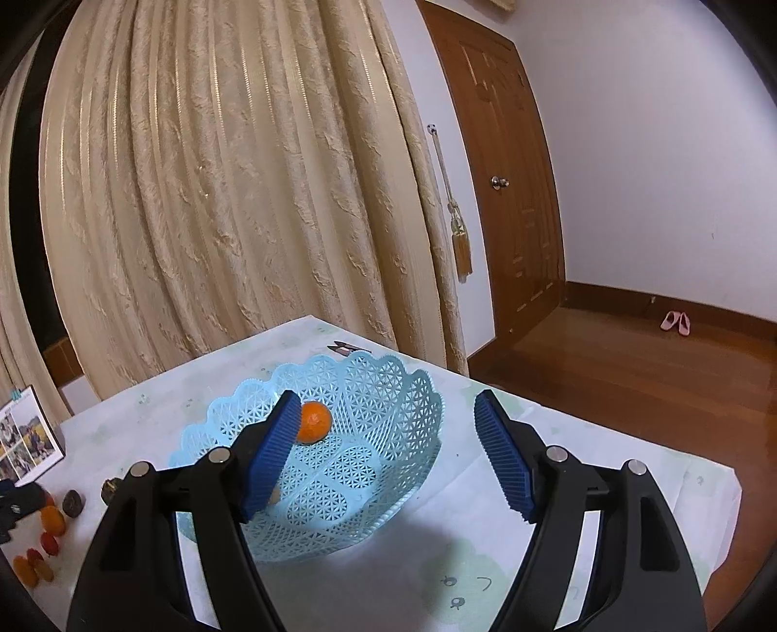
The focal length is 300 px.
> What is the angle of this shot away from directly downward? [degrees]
About 70 deg.
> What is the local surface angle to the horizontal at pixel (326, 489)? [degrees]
About 1 deg.
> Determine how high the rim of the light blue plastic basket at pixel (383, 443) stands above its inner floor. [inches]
About 2.0 in.
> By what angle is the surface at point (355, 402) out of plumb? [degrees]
About 46 deg.
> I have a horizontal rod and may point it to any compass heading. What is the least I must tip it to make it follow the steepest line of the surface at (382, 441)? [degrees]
About 31 deg.
